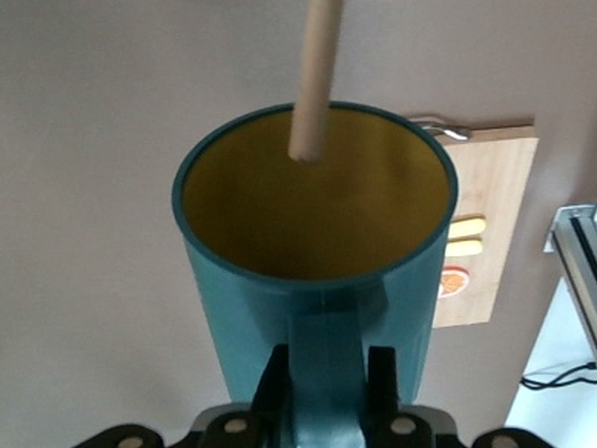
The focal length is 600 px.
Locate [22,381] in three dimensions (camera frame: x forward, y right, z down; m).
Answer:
(0.836, -0.356, 0.203)

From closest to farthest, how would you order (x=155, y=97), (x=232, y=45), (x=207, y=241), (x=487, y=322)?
1. (x=207, y=241)
2. (x=232, y=45)
3. (x=155, y=97)
4. (x=487, y=322)

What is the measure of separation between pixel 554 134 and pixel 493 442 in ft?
1.537

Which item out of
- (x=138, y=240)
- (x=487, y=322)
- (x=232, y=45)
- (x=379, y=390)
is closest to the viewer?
(x=379, y=390)

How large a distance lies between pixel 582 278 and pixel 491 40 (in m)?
0.265

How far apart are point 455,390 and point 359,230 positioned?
32.50 inches

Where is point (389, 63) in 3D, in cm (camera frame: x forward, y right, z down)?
(45.3, 7.1, -12.5)

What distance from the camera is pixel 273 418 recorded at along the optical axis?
0.130 m

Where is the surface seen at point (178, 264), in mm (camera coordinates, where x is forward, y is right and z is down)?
(651, -124, 42)

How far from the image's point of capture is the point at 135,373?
0.838 m

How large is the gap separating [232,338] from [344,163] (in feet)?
0.234

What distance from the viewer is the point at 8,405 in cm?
89.1

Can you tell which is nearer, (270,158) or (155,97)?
(270,158)

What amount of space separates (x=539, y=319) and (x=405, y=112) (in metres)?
0.446

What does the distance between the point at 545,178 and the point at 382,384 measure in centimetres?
48.5

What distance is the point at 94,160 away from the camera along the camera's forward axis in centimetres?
52.5

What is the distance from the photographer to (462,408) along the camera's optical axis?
1028 millimetres

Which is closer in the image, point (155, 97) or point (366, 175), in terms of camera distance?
point (366, 175)

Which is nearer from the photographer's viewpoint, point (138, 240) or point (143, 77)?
point (143, 77)

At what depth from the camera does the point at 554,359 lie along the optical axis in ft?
2.958

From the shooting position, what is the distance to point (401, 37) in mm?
434

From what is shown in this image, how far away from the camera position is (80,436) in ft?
3.266

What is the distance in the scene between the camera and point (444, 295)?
2.274ft
